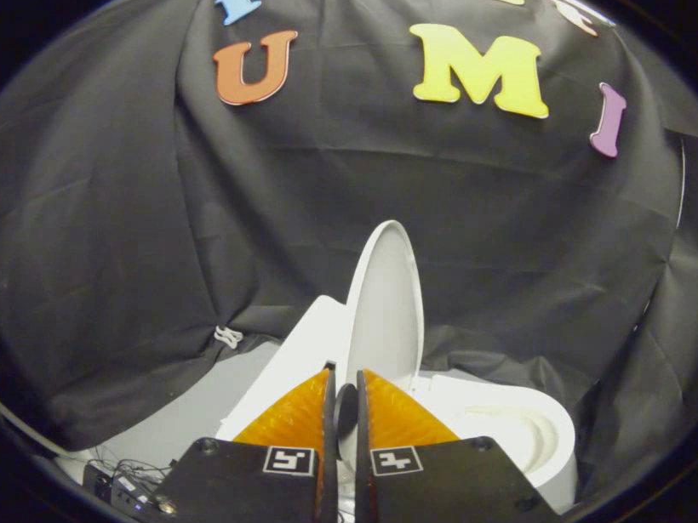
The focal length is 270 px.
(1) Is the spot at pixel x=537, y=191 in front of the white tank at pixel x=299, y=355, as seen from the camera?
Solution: no
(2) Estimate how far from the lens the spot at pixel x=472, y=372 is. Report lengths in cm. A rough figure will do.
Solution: 103 centimetres
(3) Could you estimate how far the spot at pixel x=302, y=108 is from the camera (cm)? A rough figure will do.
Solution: 75 centimetres
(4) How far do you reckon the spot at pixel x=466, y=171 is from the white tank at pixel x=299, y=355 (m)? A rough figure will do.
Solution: 0.71 metres
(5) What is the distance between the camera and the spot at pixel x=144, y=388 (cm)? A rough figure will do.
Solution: 74 centimetres
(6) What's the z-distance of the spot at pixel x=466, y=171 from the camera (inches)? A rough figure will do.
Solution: 28 inches
